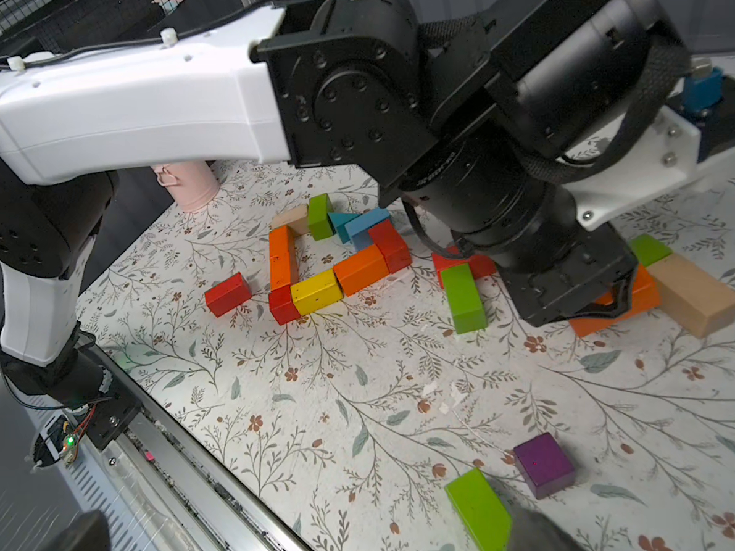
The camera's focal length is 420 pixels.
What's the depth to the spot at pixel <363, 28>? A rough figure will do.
0.18 meters.
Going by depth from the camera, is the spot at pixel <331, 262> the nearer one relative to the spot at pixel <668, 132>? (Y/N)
N.
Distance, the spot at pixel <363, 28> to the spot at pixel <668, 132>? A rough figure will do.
0.18 meters.
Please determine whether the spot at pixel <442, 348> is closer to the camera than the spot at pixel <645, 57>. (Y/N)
N.
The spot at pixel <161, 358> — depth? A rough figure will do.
0.54 meters.
